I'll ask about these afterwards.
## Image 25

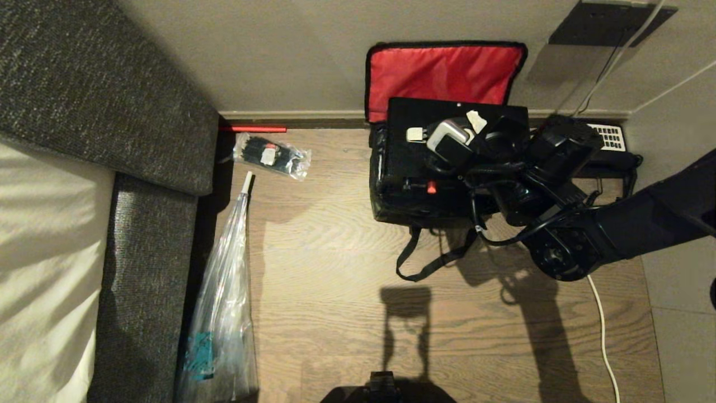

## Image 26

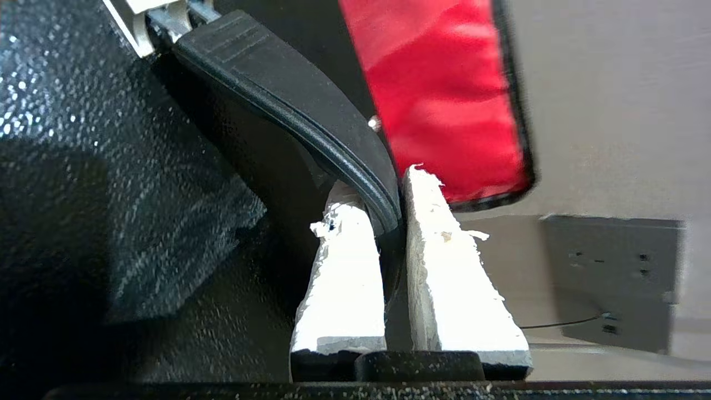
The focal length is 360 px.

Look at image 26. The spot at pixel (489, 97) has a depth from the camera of 26.0 centimeters.
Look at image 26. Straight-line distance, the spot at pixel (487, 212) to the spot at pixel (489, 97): 11.7 centimeters.
